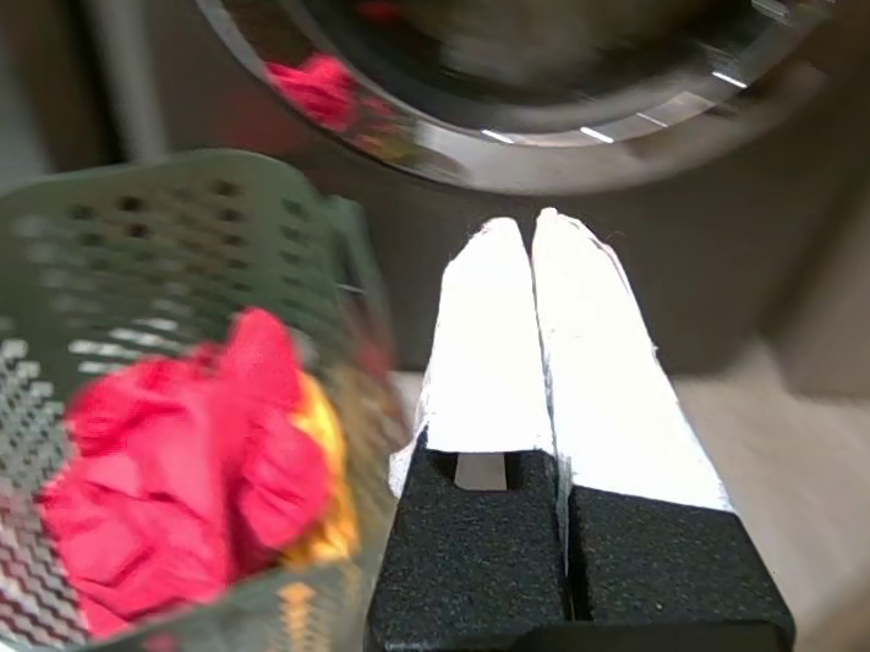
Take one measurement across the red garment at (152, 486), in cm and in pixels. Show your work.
Actual size ≈ 20.2 cm
Edge pixels: (48, 530), (296, 428)
Apparent size = √((296 - 48)² + (530 - 428)²) = 268 px
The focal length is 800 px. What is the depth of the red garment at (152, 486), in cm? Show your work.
Distance = focal length · actual size / apparent size = 800 · 20.2 / 268 = 60.3 cm
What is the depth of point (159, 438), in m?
0.587
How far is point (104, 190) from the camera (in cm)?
64.4
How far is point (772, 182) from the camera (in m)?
0.706
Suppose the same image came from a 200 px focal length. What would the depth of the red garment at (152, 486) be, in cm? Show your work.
Distance = focal length · actual size / apparent size = 200 · 20.2 / 268 = 15.1 cm
